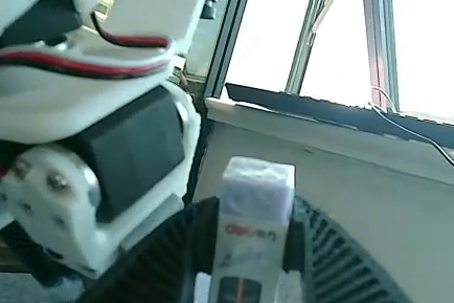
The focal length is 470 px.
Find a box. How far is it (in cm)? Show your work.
Position in the image: (245, 277)
Edge pixels: (214, 262), (281, 269)
Apparent span = sqrt((281 - 214)^2 + (269 - 262)^2) = 67 px
Actual span: about 1.7 cm
Distance = focal length * actual span / apparent span = 470 * 1.7 / 67 = 11.9 cm
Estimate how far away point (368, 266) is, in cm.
9.9
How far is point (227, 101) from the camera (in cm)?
67.1
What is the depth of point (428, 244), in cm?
46.0
